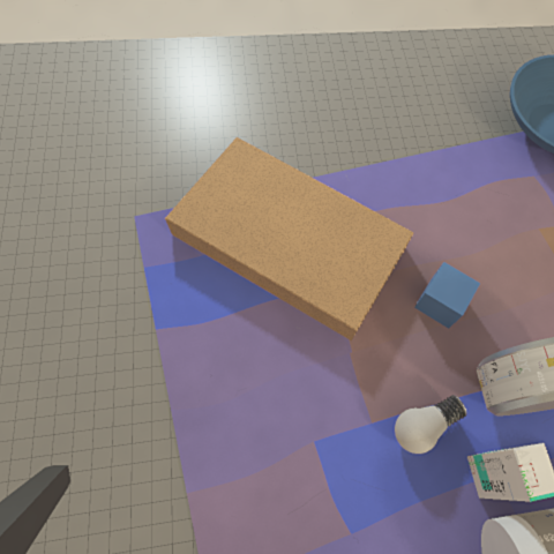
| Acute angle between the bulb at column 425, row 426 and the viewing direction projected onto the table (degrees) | 65 |
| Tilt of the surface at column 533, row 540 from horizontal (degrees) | 41 |
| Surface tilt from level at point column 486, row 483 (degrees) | 90 |
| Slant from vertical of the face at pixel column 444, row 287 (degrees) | 90 |
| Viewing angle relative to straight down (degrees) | 24 |
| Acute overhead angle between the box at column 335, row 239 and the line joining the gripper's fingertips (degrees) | 30 |
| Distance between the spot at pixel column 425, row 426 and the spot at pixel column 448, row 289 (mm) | 98 |
